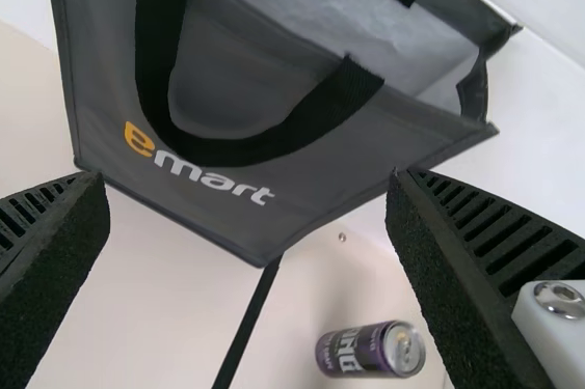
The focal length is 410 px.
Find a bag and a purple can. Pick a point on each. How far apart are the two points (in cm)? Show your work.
Bag: pixel (251, 91), depth ≈ 26.7 cm
Purple can: pixel (386, 349), depth ≈ 42.5 cm
Difference in the image plane ≈ 27.8 cm
Depth difference = 42.5 - 26.7 = 15.8 cm
Straight-line distance = sqrt(difference in the image plane^2 + depth difference^2) = sqrt(27.8^2 + 15.8^2) = 32.0 cm
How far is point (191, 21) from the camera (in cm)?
23.3
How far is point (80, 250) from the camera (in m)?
0.098
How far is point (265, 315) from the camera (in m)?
0.541
